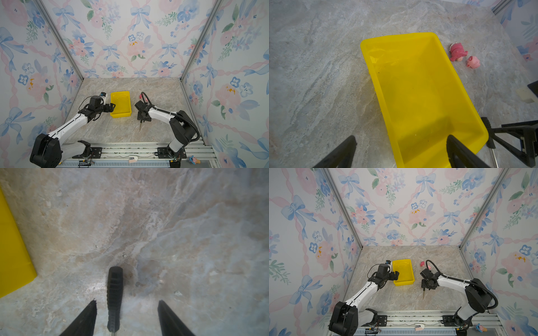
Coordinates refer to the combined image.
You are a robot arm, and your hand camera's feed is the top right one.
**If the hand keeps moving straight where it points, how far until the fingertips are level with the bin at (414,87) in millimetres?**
158

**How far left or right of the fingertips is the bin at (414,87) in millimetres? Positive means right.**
36

